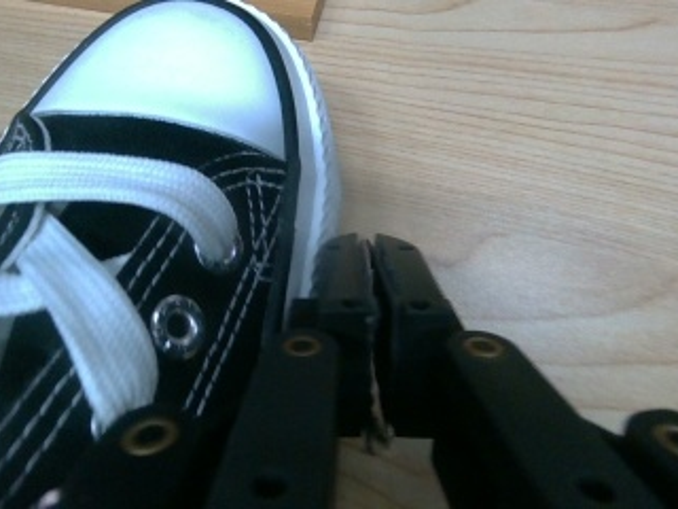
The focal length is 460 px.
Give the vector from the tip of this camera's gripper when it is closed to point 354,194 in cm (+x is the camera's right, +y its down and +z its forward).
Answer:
(0.1, -2.5, 2.6)

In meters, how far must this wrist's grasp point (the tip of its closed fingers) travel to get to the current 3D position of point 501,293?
0.043

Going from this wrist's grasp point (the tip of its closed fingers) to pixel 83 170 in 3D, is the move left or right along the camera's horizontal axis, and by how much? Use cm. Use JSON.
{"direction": "left", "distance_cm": 4.9}

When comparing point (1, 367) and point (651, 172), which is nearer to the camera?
point (1, 367)

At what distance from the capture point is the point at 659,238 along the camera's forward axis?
0.442 feet

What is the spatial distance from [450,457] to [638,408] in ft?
0.246

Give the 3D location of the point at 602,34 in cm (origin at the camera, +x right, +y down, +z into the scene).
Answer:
(9.2, -7.7, 16.5)

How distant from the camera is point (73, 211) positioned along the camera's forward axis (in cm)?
8.1

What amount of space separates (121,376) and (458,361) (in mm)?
51

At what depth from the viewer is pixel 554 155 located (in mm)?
145

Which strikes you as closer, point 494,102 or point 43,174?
point 43,174

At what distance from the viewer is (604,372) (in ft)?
0.394

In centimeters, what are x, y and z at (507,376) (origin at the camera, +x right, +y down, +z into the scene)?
(2.3, 1.7, 6.5)

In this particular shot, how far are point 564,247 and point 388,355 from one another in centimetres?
8.2

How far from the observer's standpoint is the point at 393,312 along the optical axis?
0.252 ft

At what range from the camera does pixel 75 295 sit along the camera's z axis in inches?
2.76

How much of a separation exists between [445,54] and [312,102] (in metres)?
0.085

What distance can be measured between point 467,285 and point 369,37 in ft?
0.315

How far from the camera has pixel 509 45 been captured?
0.163m

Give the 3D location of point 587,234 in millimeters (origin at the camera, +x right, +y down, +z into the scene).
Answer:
(71, -6, 135)

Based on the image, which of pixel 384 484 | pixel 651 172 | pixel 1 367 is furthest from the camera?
pixel 651 172

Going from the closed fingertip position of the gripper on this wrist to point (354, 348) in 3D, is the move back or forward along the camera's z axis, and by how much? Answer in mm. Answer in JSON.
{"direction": "back", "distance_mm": 37}

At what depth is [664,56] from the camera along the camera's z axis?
0.528 ft

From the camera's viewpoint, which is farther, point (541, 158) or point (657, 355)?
point (541, 158)

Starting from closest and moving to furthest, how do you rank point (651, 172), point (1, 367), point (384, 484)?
point (1, 367) → point (384, 484) → point (651, 172)

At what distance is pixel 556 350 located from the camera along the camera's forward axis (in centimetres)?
12.2

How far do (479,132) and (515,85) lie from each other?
0.024 metres
